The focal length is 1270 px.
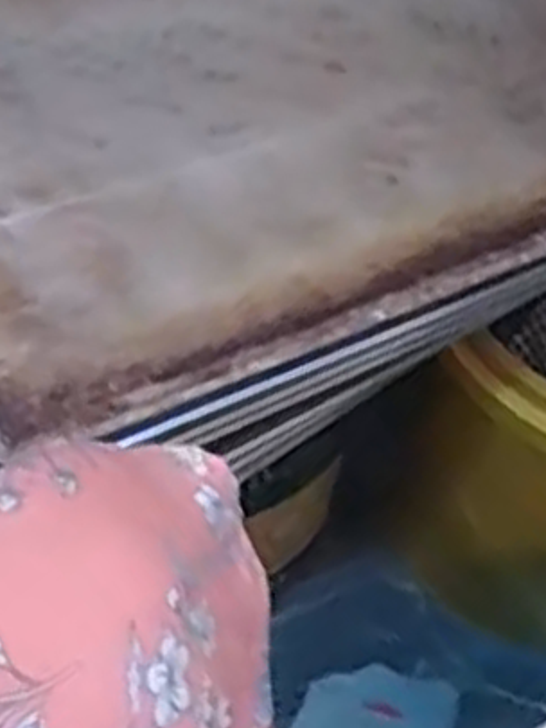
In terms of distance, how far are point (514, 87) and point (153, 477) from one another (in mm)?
308

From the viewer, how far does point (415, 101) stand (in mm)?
654

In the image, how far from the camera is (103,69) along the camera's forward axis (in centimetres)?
63.5

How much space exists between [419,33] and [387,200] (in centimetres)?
12.6

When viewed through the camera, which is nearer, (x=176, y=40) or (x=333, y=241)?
(x=333, y=241)

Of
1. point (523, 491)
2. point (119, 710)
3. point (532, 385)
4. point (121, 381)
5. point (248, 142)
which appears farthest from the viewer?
point (523, 491)

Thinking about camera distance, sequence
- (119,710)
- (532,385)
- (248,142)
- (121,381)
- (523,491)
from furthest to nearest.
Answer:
1. (523,491)
2. (532,385)
3. (248,142)
4. (121,381)
5. (119,710)

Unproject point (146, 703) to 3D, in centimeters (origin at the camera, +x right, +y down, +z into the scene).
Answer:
(-4.5, 11.9, 44.2)

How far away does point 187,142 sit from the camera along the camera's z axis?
62.0cm

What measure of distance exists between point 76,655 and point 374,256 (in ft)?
0.80

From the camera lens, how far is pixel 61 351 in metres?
0.54

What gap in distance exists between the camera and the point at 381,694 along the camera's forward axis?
90.1cm

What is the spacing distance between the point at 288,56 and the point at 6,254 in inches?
7.46

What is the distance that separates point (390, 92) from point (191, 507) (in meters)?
0.27

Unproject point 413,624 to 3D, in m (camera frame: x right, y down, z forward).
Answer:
(0.110, 0.204, 0.984)

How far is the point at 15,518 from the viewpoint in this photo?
0.45 m

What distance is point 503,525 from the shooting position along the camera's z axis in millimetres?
879

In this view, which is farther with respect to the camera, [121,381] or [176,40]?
[176,40]

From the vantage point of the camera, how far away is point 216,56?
25.54 inches

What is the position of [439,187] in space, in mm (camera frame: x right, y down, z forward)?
(80, -84, 616)

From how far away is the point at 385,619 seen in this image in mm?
976

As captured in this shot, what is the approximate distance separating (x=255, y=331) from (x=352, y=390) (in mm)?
90
